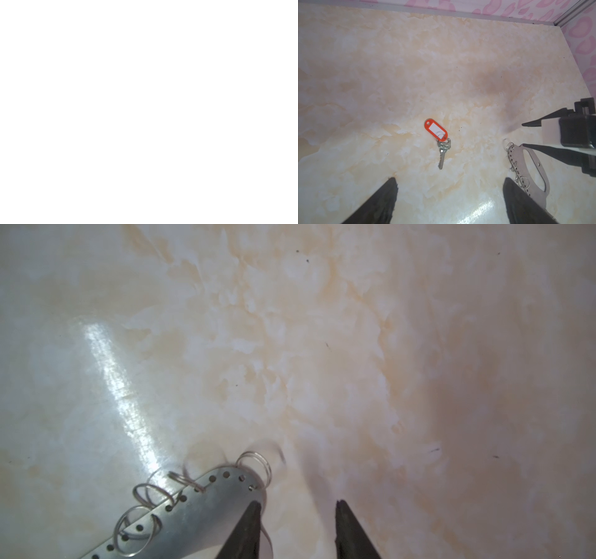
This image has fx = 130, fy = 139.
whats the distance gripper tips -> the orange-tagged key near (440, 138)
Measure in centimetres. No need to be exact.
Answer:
Distance from the claw tips to the orange-tagged key near (440, 138) is estimated at 14cm.
